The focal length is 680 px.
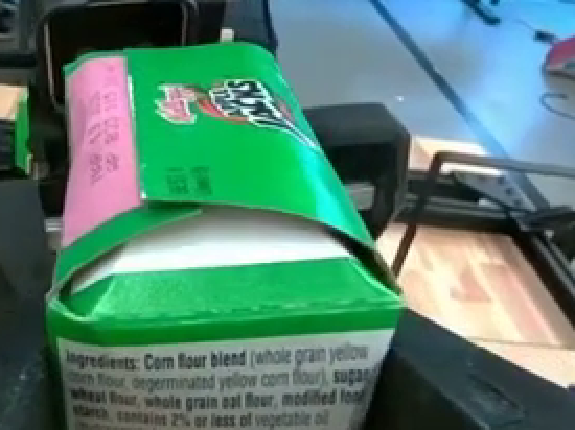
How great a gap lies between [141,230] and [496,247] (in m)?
0.638

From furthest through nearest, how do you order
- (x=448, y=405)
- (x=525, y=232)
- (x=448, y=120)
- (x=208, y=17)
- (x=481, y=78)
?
(x=481, y=78), (x=448, y=120), (x=525, y=232), (x=208, y=17), (x=448, y=405)

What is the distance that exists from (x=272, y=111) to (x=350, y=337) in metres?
0.036

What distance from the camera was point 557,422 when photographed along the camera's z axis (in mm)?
67

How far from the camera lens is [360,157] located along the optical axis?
0.230 meters

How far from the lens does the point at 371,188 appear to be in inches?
9.48

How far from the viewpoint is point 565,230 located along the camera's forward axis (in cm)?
69.1

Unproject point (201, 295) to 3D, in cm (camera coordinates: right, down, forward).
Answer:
(-1.0, 0.9, 7.5)

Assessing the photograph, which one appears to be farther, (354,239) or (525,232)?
(525,232)

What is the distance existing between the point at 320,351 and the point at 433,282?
55.0 cm

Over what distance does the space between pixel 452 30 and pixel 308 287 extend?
412.7 centimetres

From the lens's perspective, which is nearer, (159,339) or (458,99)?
(159,339)

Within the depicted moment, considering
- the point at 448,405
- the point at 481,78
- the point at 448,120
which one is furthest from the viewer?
the point at 481,78

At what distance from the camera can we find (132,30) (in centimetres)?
19.4

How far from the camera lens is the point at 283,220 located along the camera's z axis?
8.5 cm

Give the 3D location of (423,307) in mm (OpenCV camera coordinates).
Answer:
(104, 73, 580)

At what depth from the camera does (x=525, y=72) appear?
3613 mm

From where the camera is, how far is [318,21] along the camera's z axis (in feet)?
12.113

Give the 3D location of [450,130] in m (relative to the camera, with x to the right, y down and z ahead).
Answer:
(0.623, -0.338, 2.856)

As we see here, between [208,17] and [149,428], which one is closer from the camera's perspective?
[149,428]

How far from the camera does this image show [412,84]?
10.453 feet

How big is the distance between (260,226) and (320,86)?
292.8cm
